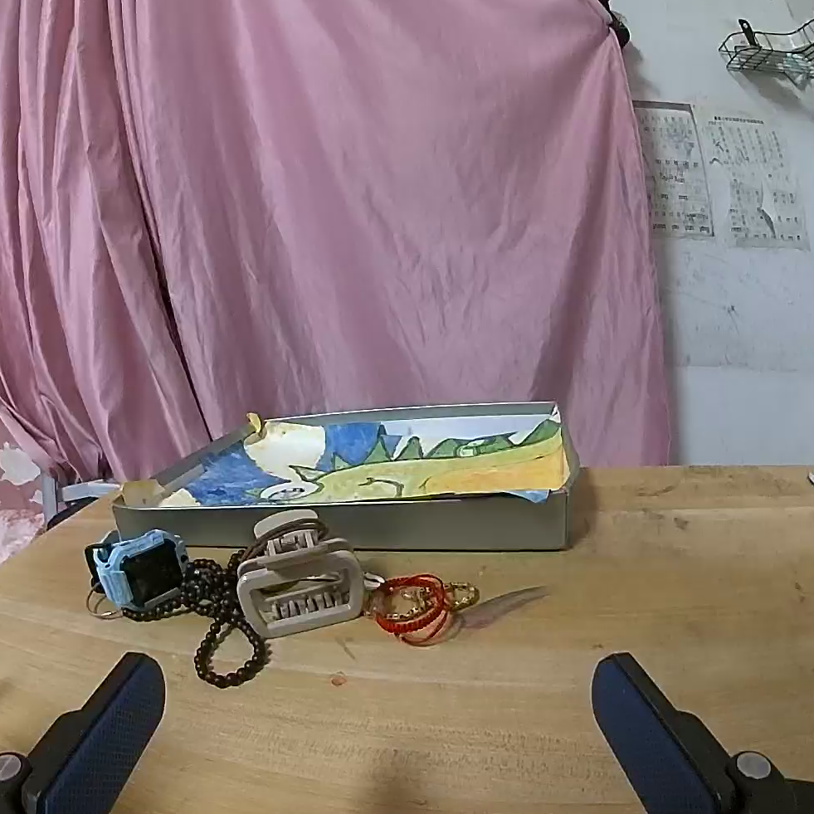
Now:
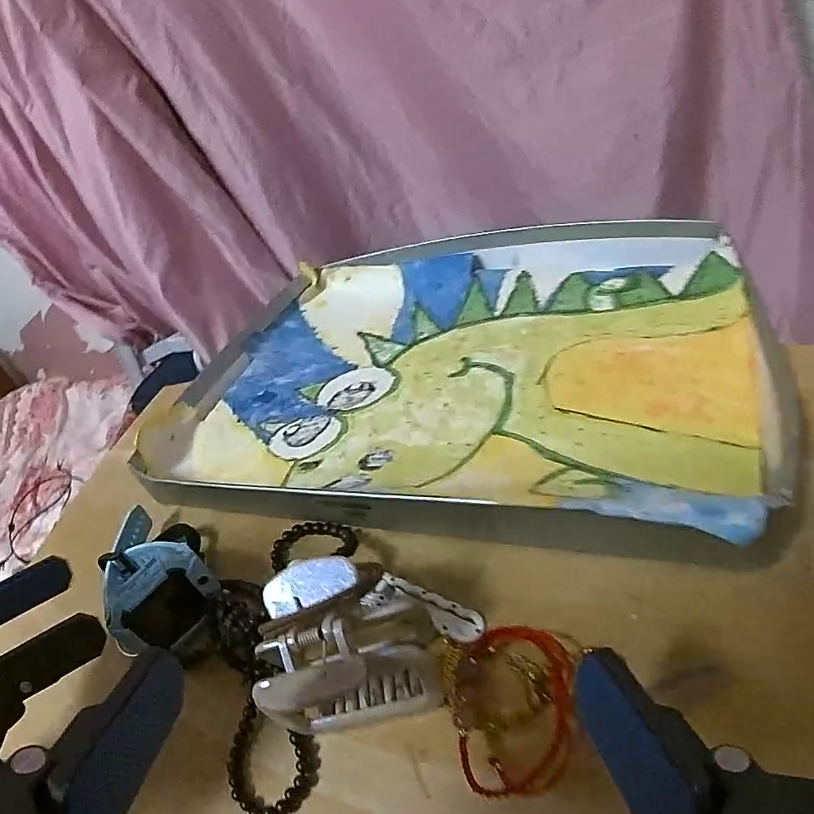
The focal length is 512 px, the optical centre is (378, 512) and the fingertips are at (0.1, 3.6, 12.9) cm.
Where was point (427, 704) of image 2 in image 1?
[350, 612]
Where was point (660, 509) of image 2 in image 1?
[492, 491]
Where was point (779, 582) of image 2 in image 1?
[575, 556]
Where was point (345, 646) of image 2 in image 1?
[312, 543]
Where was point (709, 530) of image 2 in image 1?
[519, 493]
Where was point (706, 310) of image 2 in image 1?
[536, 449]
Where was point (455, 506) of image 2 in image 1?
[369, 506]
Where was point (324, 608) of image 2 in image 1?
[300, 522]
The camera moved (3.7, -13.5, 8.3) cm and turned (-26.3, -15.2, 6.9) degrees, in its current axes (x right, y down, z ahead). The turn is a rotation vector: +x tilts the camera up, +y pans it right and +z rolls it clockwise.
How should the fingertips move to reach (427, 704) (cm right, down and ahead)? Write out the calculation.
Same point in image 1: (350, 612)
Lens distortion: small
With the camera's turn undone = (350, 612) rotated by (26.3, 15.2, -6.9) degrees = (488, 365)
Disparity in y = 365 - 704 = -339 px
Pixels from centre = 365 - 512 = -147 px
Depth = (focal length * move down - pixels from centre * move ahead) / disparity = (512 * (-13.5) - (-147) * 8.3) / (-339) = (-6912 - (-1220.1)) / (-339) = -5691.9 / (-339) = 16.8 cm
Right of the camera: about 1.7 cm
Down from the camera: about 6.7 cm
From the fingertips = (right, down, depth) - fingertips = (1.7, 6.7, 16.8) - (0.1, 3.6, 12.9) = (1.6, 3.1, 3.9) cm
Between the fingers? no
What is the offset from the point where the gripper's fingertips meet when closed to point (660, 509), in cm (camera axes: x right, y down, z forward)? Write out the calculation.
Same point in image 1: (492, 491)
Lens distortion: significant, but it mostly cancels in the depth
With the camera's turn undone = (492, 491) rotated by (26.3, 15.2, -6.9) degrees = (660, 184)
Disparity in y = 184 - 509 = -325 px
Pixels from centre = 184 - 512 = -328 px
Depth = (focal length * move down - pixels from centre * move ahead) / disparity = (512 * (-13.5) - (-328) * 8.3) / (-325) = (-6912 - (-2722.4)) / (-325) = -4189.6 / (-325) = 12.9 cm
Right of the camera: about 8.0 cm
Down from the camera: about -0.1 cm
From the fingertips = (right, down, depth) - fingertips = (8.0, -0.1, 12.9) - (0.1, 3.6, 12.9) = (7.9, -3.7, 0.0) cm
Between the fingers? no
